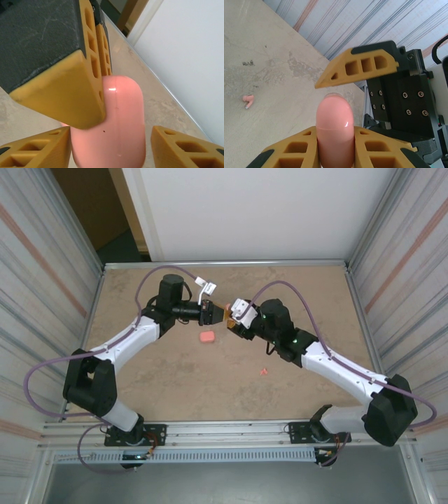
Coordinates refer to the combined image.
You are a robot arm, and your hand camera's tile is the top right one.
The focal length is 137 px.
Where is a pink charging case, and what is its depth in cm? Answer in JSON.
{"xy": [334, 129], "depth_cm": 6.7}
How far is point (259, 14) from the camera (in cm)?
51.2
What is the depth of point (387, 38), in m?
0.621
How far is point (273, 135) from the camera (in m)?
0.305
